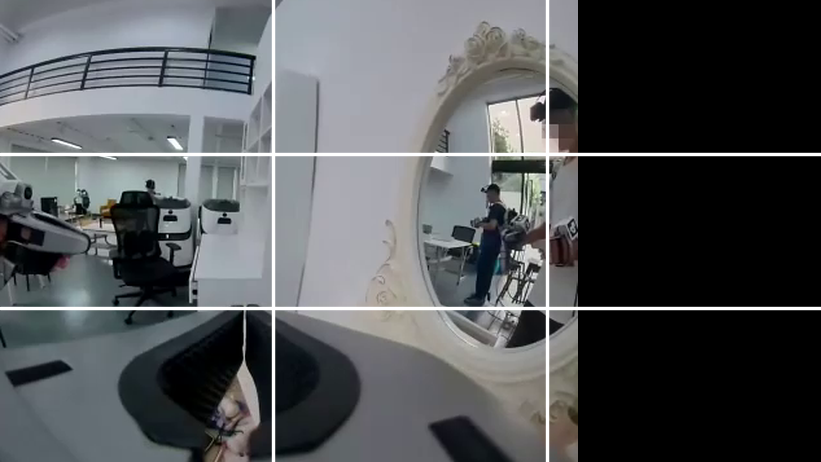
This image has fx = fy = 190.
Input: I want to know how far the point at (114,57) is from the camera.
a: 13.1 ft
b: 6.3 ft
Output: b
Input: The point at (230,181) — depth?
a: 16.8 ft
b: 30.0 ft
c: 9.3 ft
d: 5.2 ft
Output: a
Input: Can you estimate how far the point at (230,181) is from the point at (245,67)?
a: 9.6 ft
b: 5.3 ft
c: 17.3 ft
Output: a
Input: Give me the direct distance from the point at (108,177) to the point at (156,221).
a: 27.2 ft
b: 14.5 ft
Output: b
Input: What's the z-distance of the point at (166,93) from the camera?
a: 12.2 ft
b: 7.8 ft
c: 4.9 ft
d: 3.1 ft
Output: b
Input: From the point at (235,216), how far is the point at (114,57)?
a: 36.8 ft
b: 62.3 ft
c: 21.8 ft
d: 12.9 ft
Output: d
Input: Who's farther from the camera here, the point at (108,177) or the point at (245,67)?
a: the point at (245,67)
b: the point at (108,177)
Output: b
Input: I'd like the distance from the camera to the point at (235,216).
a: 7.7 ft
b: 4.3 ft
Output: a
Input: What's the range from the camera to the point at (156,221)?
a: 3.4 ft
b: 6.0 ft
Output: b
